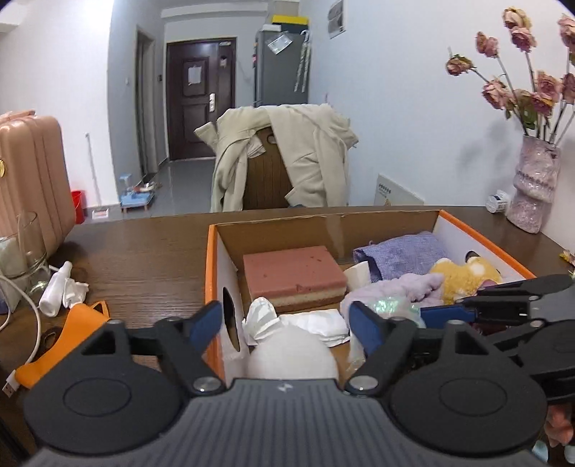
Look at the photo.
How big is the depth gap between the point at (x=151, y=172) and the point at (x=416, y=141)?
~2.34 m

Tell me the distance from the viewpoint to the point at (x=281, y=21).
~2.19 m

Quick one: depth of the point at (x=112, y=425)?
~0.04 m

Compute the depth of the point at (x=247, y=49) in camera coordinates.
~3.46 m

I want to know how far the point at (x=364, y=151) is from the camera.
~1.56 m

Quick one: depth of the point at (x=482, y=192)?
~0.72 m

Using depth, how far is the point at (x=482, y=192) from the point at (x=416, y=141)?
~0.44 m

